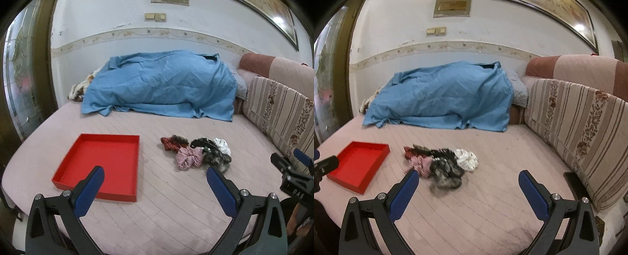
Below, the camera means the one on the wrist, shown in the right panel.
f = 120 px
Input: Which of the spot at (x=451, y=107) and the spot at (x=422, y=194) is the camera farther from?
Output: spot at (x=451, y=107)
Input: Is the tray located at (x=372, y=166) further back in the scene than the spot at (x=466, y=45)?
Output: no
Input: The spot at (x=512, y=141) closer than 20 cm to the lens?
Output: no
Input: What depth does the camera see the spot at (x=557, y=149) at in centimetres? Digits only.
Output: 43.7
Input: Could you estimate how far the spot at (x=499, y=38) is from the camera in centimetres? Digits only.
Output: 75.8
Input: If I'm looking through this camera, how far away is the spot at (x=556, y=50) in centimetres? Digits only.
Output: 76.3
